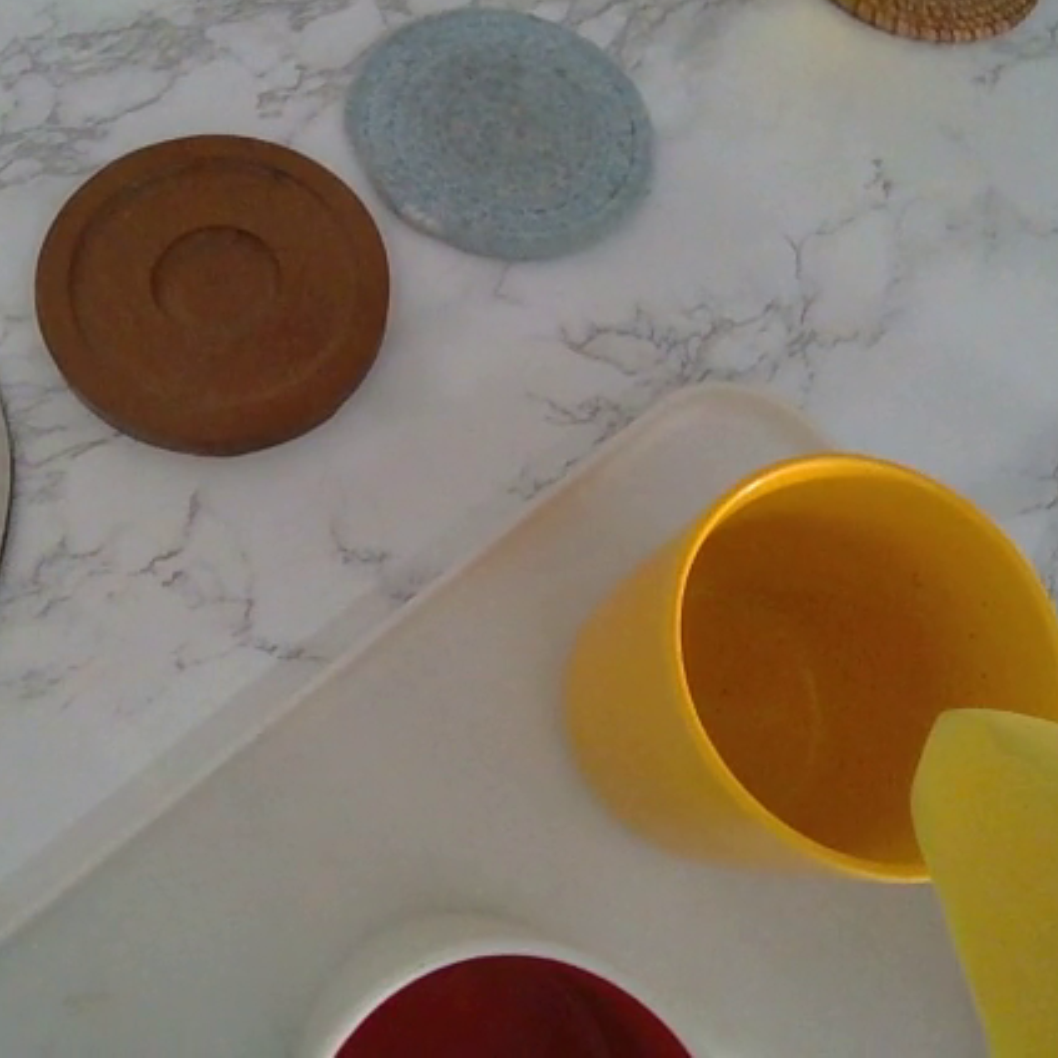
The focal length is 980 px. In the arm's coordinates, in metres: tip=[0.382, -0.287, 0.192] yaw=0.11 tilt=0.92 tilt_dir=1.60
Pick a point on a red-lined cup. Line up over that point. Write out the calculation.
Red-lined cup: at (492, 1021)
Where the gripper would land: (355, 827)
Gap right in the image ~ 0.034 m
Gap up in the image ~ -0.044 m
Image right, in the arm's axes = (cos(yaw), sin(yaw)) = (cos(0.11), sin(0.11)) = (0.994, 0.110)
Image up, in the arm's axes = (-sin(yaw), cos(yaw)) = (-0.110, 0.994)
Move = gap right * image right + gap up * image up = 0.034 * (0.994, 0.110) + (-0.044) * (-0.110, 0.994) = (0.039, -0.040) m
Goal = tip + move = (0.382, -0.287) + (0.039, -0.040) = (0.421, -0.327) m
Length of the move = sqrt(0.039**2 + (-0.040)**2) = 0.056 m
Lined up already (within 0.02 m)? 0.056 >= 0.02, so no
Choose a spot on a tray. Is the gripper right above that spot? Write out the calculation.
Tray: at (442, 687)
Where the gripper would land: (355, 827)
Gap right in the image ~ 0.022 m
Gap up in the image ~ 0.037 m
Image right, in the arm's axes = (cos(yaw), sin(yaw)) = (cos(0.11), sin(0.11)) = (0.994, 0.110)
Image up, in the arm's axes = (-sin(yaw), cos(yaw)) = (-0.110, 0.994)
Move = gap right * image right + gap up * image up = 0.022 * (0.994, 0.110) + 0.037 * (-0.110, 0.994) = (0.018, 0.039) m
Goal = tip + move = (0.382, -0.287) + (0.018, 0.039) = (0.400, -0.248) m
Length of the move = sqrt(0.018**2 + 0.039**2) = 0.043 m
Lined up (within 0.02 m)? 0.043 >= 0.02, so no
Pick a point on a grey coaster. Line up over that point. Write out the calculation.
Grey coaster: at (500, 131)
Where the gripper would land: (355, 827)
Gap right in the image ~ 0.042 m
Gap up in the image ~ 0.229 m
Image right, in the arm's axes = (cos(yaw), sin(yaw)) = (cos(0.11), sin(0.11)) = (0.994, 0.110)
Image up, in the arm's axes = (-sin(yaw), cos(yaw)) = (-0.110, 0.994)
Move = gap right * image right + gap up * image up = 0.042 * (0.994, 0.110) + 0.229 * (-0.110, 0.994) = (0.017, 0.232) m
Goal = tip + move = (0.382, -0.287) + (0.017, 0.232) = (0.399, -0.055) m
Length of the move = sqrt(0.017**2 + 0.232**2) = 0.233 m
Lined up already (within 0.02 m)? 0.233 >= 0.02, so no
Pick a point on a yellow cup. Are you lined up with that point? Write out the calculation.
Yellow cup: at (854, 687)
Where the gripper would land: (355, 827)
Gap right in the image ~ 0.128 m
Gap up in the image ~ 0.035 m
Image right, in the arm's axes = (cos(yaw), sin(yaw)) = (cos(0.11), sin(0.11)) = (0.994, 0.110)
Image up, in the arm's axes = (-sin(yaw), cos(yaw)) = (-0.110, 0.994)
Move = gap right * image right + gap up * image up = 0.128 * (0.994, 0.110) + 0.035 * (-0.110, 0.994) = (0.123, 0.049) m
Goal = tip + move = (0.382, -0.287) + (0.123, 0.049) = (0.505, -0.238) m
Length of the move = sqrt(0.123**2 + 0.049**2) = 0.132 m
Lined up (within 0.02 m)? 0.132 >= 0.02, so no
